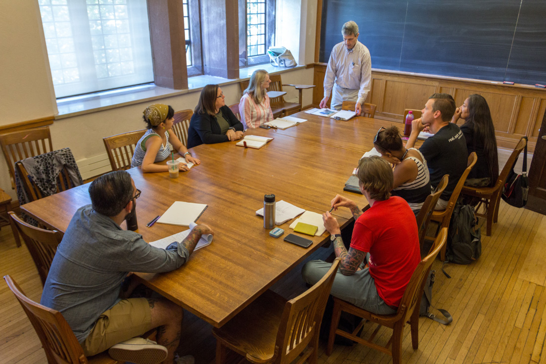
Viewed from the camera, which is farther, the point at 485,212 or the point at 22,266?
the point at 485,212

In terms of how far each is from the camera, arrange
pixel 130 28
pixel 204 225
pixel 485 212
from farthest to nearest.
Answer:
1. pixel 130 28
2. pixel 485 212
3. pixel 204 225

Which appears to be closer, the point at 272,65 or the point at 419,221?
the point at 419,221

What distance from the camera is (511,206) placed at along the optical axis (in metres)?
4.50

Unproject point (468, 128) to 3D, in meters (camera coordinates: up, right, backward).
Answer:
(0.47, 1.70, -3.50)

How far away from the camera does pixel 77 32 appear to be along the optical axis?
4.50 meters

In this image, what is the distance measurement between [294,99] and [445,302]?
17.0 ft

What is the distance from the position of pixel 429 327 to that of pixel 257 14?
5984 millimetres

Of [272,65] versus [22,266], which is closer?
[22,266]

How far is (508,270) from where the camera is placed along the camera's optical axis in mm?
3305

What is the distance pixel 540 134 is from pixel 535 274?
1.67 m

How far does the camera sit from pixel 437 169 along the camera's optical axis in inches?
123

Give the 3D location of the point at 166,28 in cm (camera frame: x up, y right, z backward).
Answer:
(191, -132, -501)

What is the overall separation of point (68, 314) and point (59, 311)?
0.70 ft

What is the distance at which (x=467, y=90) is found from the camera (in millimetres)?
6133

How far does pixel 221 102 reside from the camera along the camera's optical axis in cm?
379

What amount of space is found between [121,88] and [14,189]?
1.92m

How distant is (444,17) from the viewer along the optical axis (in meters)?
6.09

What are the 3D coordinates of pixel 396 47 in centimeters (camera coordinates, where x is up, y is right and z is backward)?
(221, 203, -662)

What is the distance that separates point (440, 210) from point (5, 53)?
396 centimetres

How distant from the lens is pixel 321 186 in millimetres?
2865

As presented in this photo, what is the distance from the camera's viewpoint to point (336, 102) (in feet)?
18.6

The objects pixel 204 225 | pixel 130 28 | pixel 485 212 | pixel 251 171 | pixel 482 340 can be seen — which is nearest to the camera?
pixel 204 225
